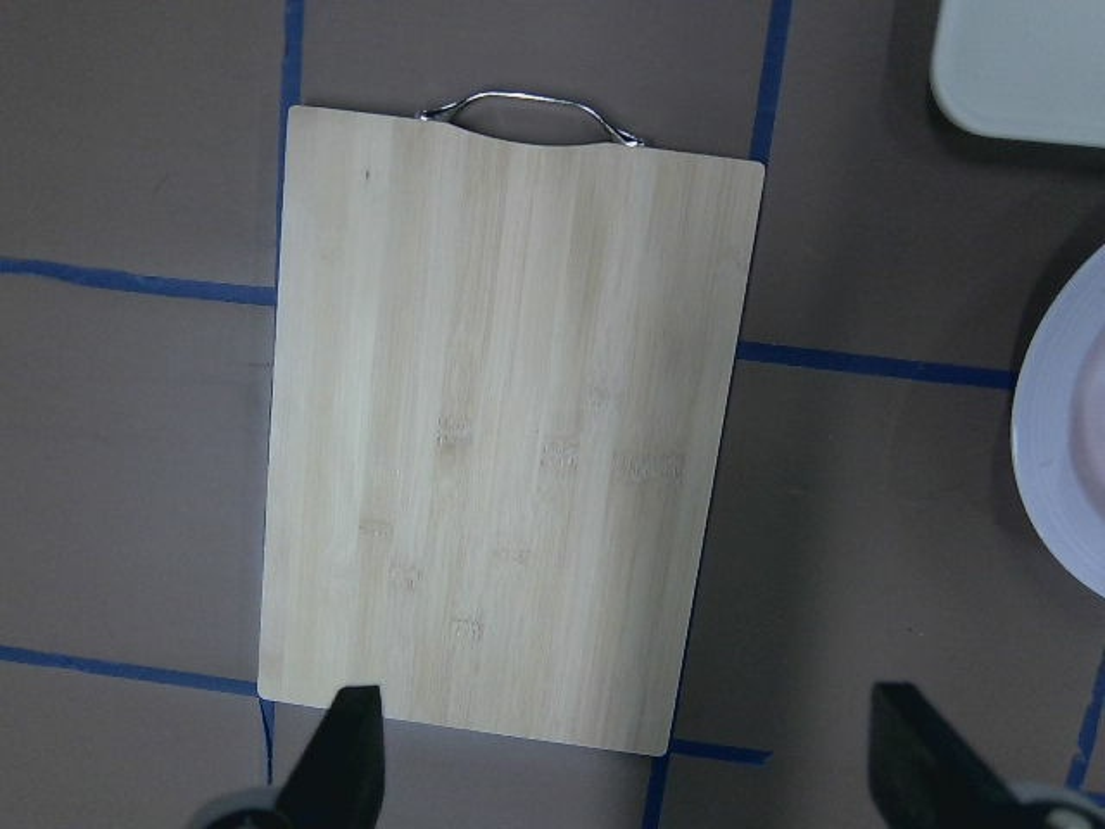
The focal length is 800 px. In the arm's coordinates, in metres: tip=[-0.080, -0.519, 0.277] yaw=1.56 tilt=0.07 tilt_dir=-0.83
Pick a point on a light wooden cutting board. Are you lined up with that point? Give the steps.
Light wooden cutting board: pixel (508, 318)
Spot straight below the gripper: (609, 442)
Gap right in the picture ≈ -0.052 m
Gap up in the picture ≈ 0.067 m
Picture right, in the arm's axes = (cos(yaw), sin(yaw)) = (cos(1.56), sin(1.56)) = (0.011, 1.000)
Picture up, in the arm's axes = (-sin(yaw), cos(yaw)) = (-1.000, 0.011)
Move = gap right · picture right + gap up · picture up = -0.052 · (0.011, 1.000) + 0.067 · (-1.000, 0.011) = (-0.068, -0.051) m
Goal = tip + move = (-0.080, -0.519) + (-0.068, -0.051) = (-0.148, -0.570) m
Distance to move = √((-0.068)² + (-0.051)²) = 0.085 m
Lined up (within 0.02 m)? 0.085 ≥ 0.02, so no
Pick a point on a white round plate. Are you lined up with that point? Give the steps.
White round plate: pixel (1060, 387)
Spot straight below the gripper: (609, 442)
Gap right in the picture ≈ 0.222 m
Gap up in the picture ≈ 0.028 m
Picture right, in the arm's axes = (cos(yaw), sin(yaw)) = (cos(1.56), sin(1.56)) = (0.011, 1.000)
Picture up, in the arm's axes = (-sin(yaw), cos(yaw)) = (-1.000, 0.011)
Move = gap right · picture right + gap up · picture up = 0.222 · (0.011, 1.000) + 0.028 · (-1.000, 0.011) = (-0.026, 0.222) m
Goal = tip + move = (-0.080, -0.519) + (-0.026, 0.222) = (-0.106, -0.297) m
Distance to move = √((-0.026)² + 0.222²) = 0.224 m
Lined up (within 0.02 m)? 0.224 ≥ 0.02, so no
